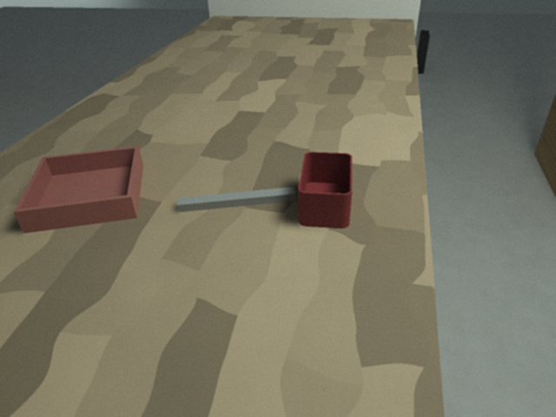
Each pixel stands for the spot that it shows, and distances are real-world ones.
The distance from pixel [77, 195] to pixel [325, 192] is 27.2 centimeters.
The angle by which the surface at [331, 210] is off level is 90 degrees.
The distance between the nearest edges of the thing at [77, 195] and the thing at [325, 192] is 16.6 centimeters.
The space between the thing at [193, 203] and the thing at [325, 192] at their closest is 0.6 centimeters.
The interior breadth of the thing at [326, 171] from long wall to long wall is 4.7 centimeters.
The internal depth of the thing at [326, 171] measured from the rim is 3.8 centimeters.
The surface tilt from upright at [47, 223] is 0 degrees.
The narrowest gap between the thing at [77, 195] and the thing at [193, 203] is 4.2 centimeters.
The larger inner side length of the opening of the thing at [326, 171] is 7.7 centimeters.
